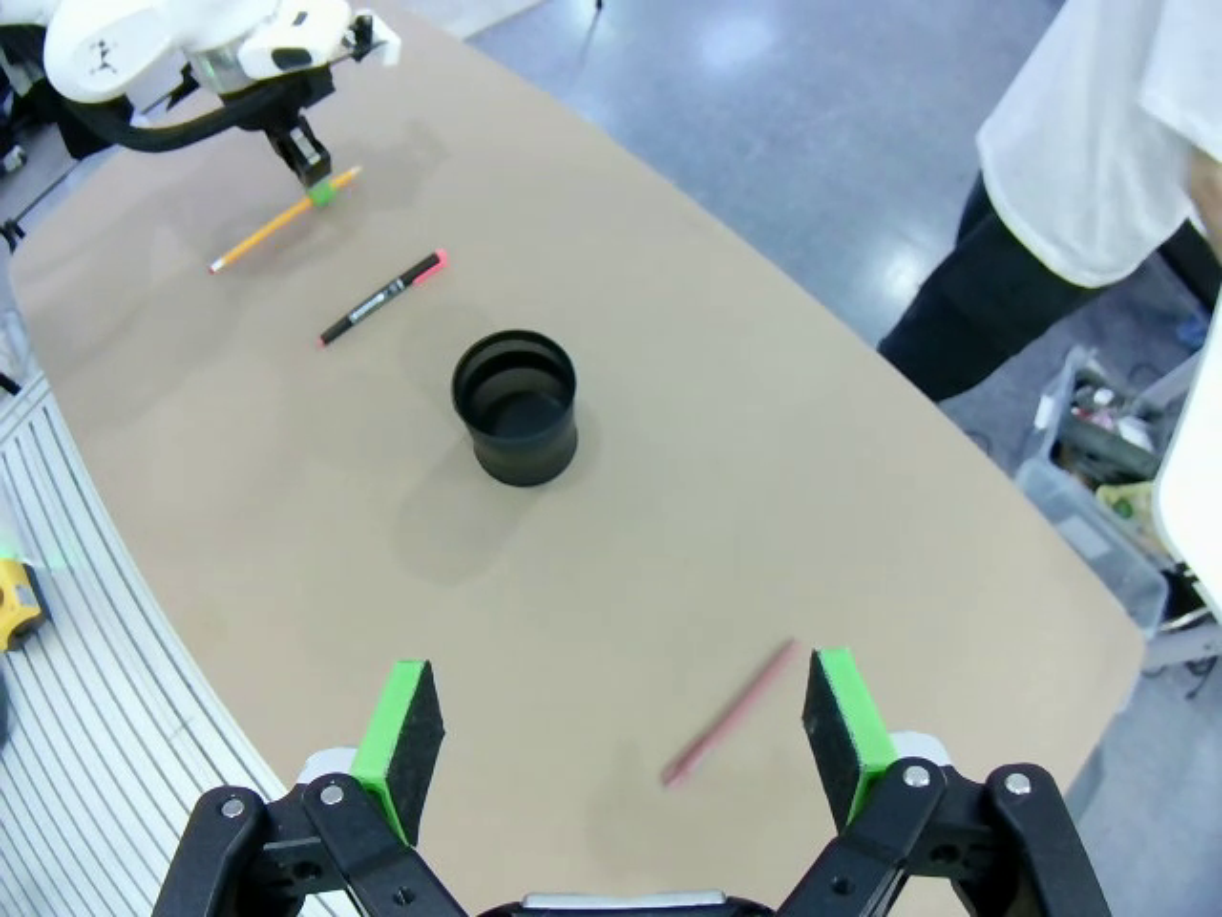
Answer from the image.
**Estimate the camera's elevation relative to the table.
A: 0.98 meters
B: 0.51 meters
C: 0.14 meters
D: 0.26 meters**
B

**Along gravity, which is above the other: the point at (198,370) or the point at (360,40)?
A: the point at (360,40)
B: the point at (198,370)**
A

